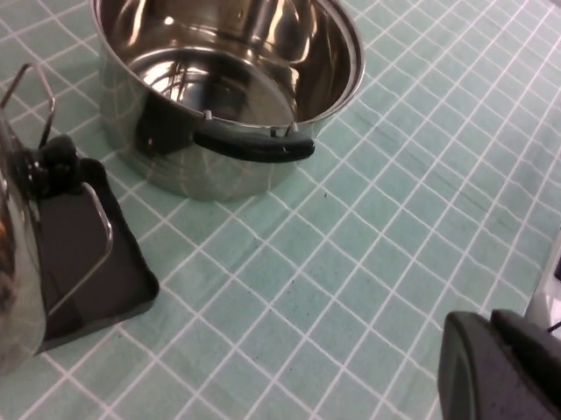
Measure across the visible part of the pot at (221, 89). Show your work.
Real span ≈ 21.5 cm
Edge pixels: (100, 100), (349, 100)
Apparent span = 349 - 100 = 249 px
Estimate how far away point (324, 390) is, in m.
0.440
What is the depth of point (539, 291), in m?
0.562
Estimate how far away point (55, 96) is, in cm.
50.8
